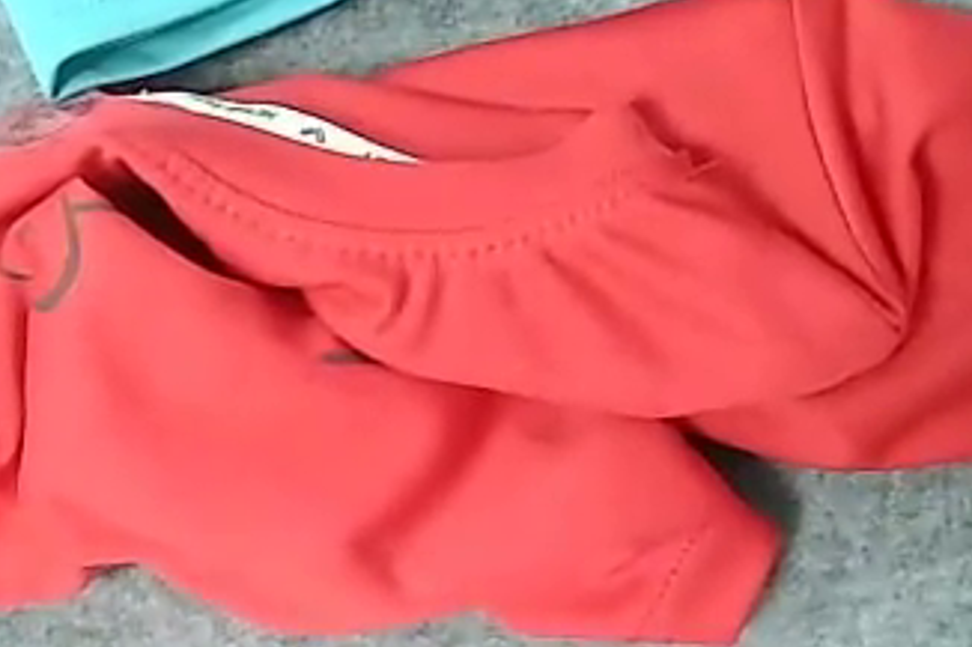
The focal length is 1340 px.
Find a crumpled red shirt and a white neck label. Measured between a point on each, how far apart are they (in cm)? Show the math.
Crumpled red shirt: at (475, 326), depth ≈ 23.5 cm
White neck label: at (281, 123), depth ≈ 24.3 cm
Gap across the image ≈ 5.2 cm
Depth gap = 24.3 − 23.5 = 0.8 cm
Total distance = √(gap across the image² + depth gap²) = √(5.2² + 0.8²) = 5.3 cm
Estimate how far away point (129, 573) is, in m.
0.30
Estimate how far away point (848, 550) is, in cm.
25.8
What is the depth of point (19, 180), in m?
0.24
